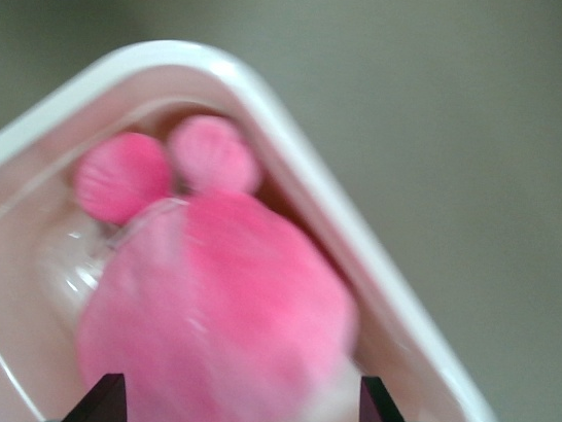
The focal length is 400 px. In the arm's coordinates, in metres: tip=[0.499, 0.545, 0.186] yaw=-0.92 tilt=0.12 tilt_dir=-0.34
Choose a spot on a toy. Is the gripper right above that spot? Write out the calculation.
Toy: at (223, 316)
Going straight down, the gripper lands at: (244, 361)
Offset right in the image ≈ -0.009 m
Offset up in the image ≈ 0.022 m
Image right, in the arm's axes = (cos(yaw), sin(yaw)) = (cos(-0.92), sin(-0.92)) = (0.606, -0.796)
Image up, in the arm's axes = (-sin(yaw), cos(yaw)) = (0.796, 0.606)
Move = offset right × image right + offset up × image up = -0.009 × (0.606, -0.796) + 0.022 × (0.796, 0.606) = (0.012, 0.020) m
Goal = tip + move = (0.499, 0.545) + (0.012, 0.020) = (0.511, 0.565) m
Length of the move = √(0.012² + 0.020²) = 0.023 m
Lined up (within 0.02 m)? 0.023 ≥ 0.02, so no
